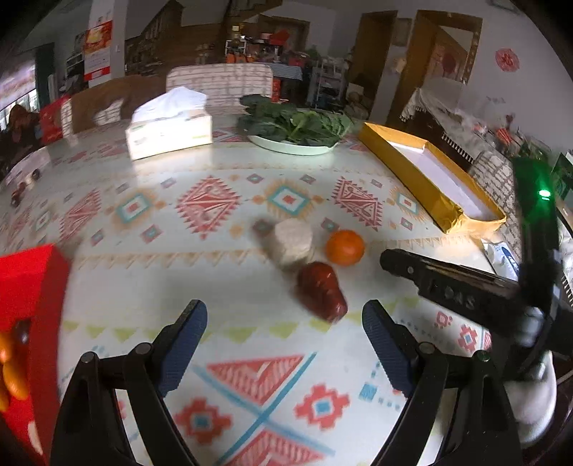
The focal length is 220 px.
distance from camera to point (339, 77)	287.5 cm
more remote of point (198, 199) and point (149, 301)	Point (198, 199)
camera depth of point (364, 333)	15.3 cm
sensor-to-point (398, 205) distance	28.1 cm
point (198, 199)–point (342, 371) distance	21.7 cm
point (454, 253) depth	23.2 cm
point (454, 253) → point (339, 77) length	389.0 cm
